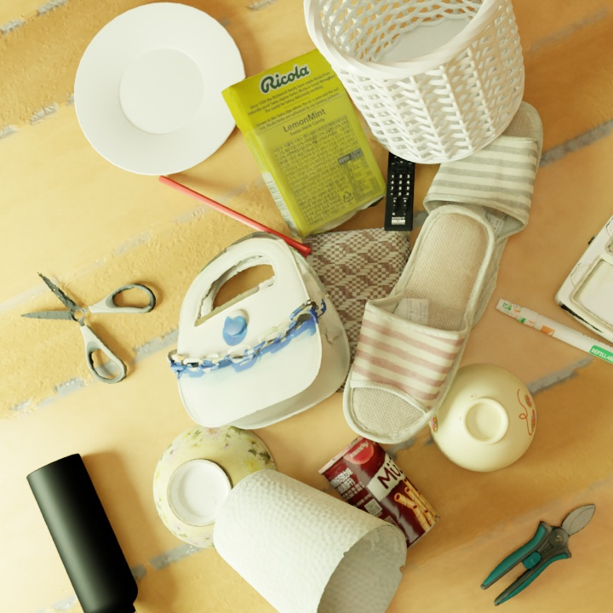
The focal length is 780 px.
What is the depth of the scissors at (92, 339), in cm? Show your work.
Edge pixels: (40, 273), (141, 313)
Actual span across the line of sight ≈ 12.7 cm
Span in the image = √((141 - 40)² + (313 - 273)²) = 109 px
Depth = focal length × actual span / span in the image = 780 × 12.7 / 109 = 90.9 cm
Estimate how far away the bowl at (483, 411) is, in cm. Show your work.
Edge pixels: (483, 364), (483, 472)
Actual span across the line of sight ≈ 11.4 cm
Span in the image = 472 - 364 = 108 px
Depth = focal length × actual span / span in the image = 780 × 11.4 / 108 = 82.3 cm
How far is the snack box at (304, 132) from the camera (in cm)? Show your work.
Edge pixels: (271, 67), (347, 220)
Actual span across the line of sight ≈ 18.5 cm
Span in the image = √((347 - 271)² + (220 - 67)²) = 171 px
Depth = focal length × actual span / span in the image = 780 × 18.5 / 171 = 84.4 cm
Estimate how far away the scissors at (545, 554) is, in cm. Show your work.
Edge pixels: (480, 587), (595, 506)
Actual span across the line of sight ≈ 15.0 cm
Span in the image = √((595 - 480)² + (587 - 506)²) = 141 px
Depth = focal length × actual span / span in the image = 780 × 15.0 / 141 = 83.0 cm
